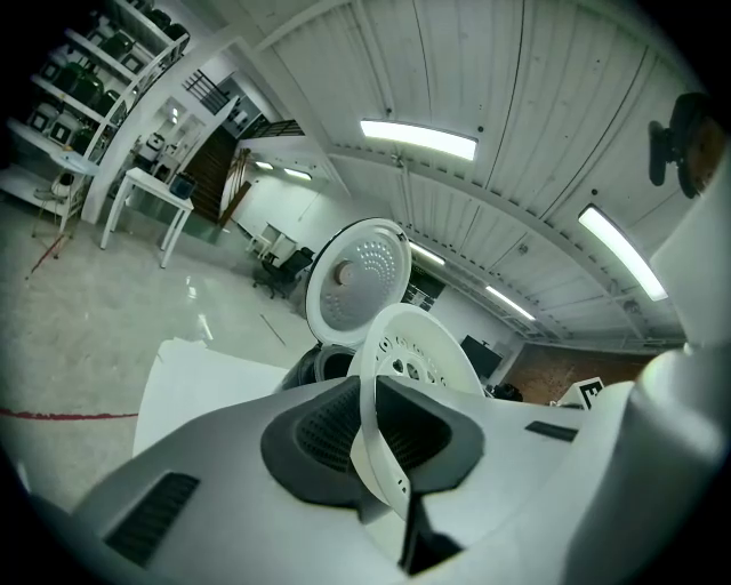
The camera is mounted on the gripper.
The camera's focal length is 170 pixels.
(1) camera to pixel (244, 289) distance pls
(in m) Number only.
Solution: 2.32
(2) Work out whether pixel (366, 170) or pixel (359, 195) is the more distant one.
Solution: pixel (359, 195)
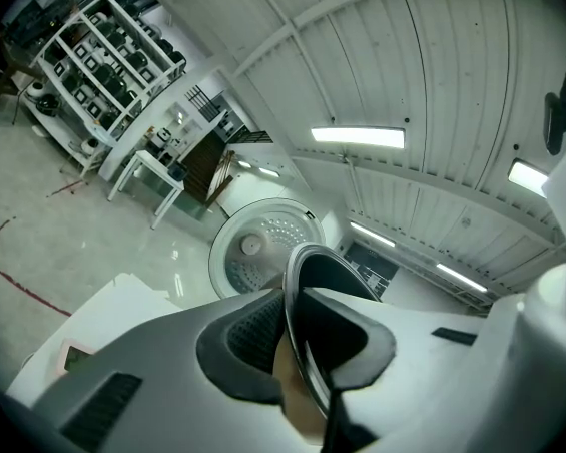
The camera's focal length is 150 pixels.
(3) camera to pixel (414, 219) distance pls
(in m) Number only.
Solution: 2.31
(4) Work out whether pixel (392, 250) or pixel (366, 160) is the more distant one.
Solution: pixel (392, 250)
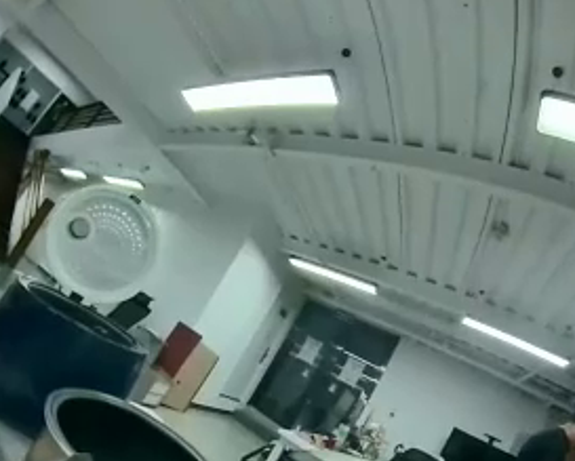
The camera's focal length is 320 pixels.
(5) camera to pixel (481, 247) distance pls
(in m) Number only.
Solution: 2.84
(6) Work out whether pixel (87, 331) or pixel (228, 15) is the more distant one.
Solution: pixel (228, 15)
